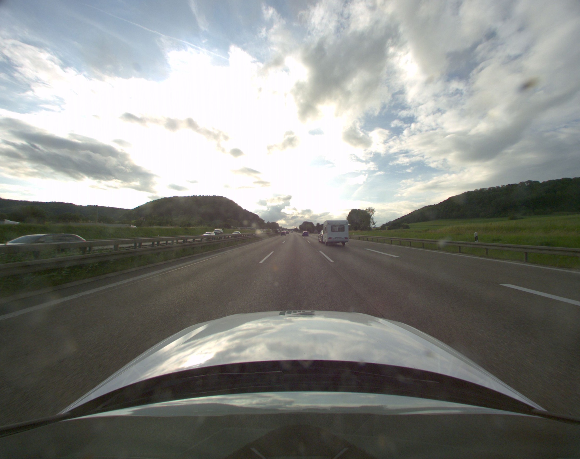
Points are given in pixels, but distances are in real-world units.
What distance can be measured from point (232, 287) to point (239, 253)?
9.87m

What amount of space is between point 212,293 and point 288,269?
12.1ft

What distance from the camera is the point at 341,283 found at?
6185 millimetres

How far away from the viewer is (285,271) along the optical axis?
324 inches

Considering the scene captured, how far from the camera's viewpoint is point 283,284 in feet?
20.5

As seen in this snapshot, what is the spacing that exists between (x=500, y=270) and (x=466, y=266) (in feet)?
3.25

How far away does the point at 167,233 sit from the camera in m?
48.2

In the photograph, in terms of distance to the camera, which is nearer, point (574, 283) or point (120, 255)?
point (574, 283)

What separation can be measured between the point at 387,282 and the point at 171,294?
225 inches

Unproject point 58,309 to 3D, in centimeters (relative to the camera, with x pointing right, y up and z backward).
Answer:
(-480, -164, -443)

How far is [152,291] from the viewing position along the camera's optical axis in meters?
5.76

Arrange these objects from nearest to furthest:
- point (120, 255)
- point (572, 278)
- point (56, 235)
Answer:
point (572, 278)
point (120, 255)
point (56, 235)

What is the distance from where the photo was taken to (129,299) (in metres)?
5.05

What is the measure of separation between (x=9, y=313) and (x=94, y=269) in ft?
12.7

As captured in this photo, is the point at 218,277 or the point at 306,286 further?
the point at 218,277

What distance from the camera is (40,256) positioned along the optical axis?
6.31 meters

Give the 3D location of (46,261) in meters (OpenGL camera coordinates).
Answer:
(-6.92, -0.93, -6.07)

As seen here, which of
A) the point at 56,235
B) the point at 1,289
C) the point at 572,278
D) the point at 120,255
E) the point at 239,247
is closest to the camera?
the point at 1,289

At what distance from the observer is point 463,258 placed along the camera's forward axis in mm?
11025

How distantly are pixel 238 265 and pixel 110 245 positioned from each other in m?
5.23

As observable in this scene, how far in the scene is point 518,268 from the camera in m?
8.10

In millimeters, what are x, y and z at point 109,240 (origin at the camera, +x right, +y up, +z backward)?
(-7207, -465, -8488)

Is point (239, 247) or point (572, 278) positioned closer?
point (572, 278)
